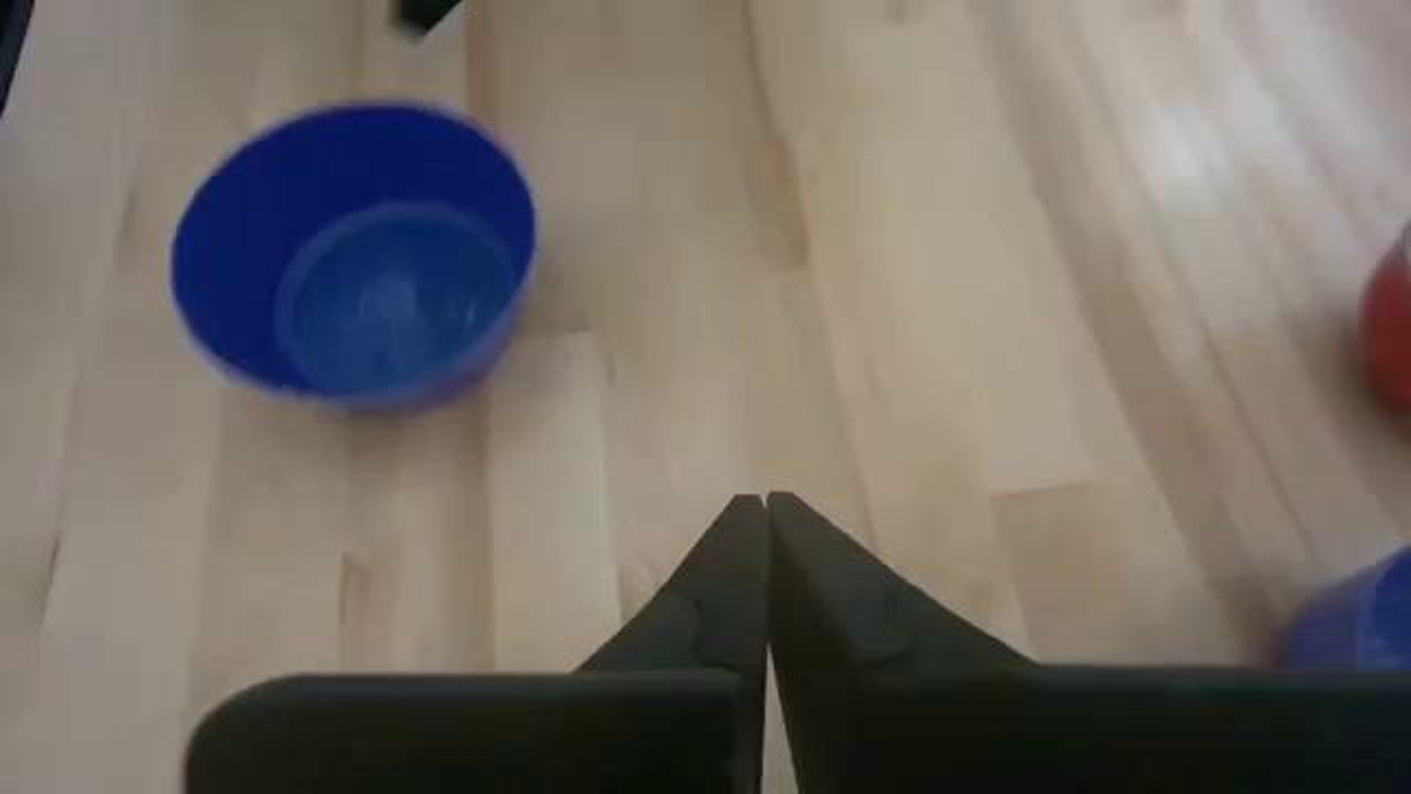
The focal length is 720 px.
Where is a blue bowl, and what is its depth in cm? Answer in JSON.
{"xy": [356, 243], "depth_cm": 28.9}
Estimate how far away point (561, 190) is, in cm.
30.8
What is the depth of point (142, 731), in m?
0.221
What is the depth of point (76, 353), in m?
0.269
